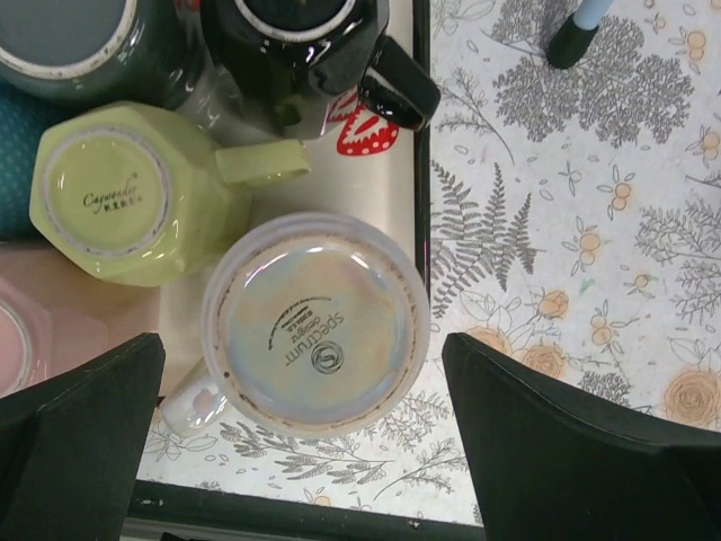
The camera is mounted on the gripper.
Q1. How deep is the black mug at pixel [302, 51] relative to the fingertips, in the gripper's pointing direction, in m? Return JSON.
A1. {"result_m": 0.088}

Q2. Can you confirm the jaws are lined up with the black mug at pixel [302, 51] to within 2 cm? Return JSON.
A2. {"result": false}

